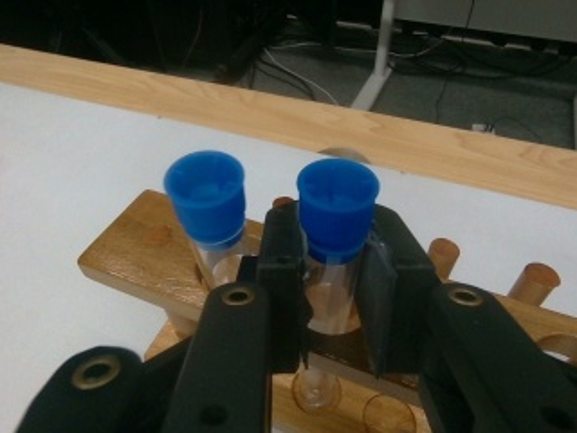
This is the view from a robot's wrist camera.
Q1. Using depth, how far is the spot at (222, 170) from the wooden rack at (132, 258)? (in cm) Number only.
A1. 5.2

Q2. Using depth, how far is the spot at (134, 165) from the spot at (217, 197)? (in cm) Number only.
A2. 22.6

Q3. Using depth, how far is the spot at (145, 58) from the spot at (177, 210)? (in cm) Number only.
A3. 153.5

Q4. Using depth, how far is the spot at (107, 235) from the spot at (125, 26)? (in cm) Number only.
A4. 147.6

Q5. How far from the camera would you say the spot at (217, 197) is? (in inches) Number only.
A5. 3.2

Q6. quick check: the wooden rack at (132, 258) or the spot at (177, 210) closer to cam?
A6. spot at (177, 210)

